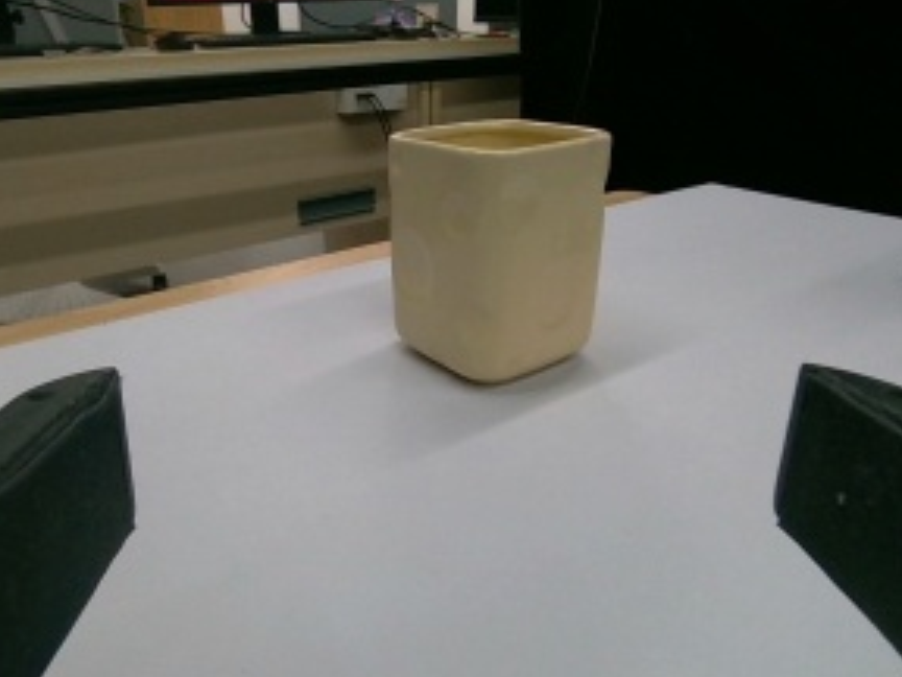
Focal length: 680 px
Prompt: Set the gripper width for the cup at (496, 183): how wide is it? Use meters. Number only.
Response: 0.097

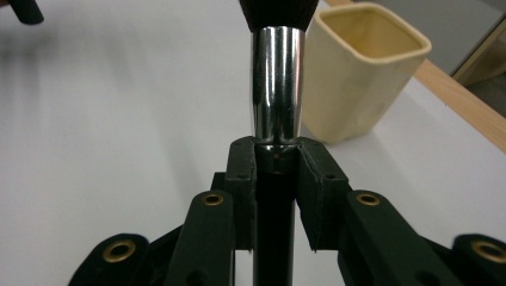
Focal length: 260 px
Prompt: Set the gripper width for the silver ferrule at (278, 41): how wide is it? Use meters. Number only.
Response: 0.016

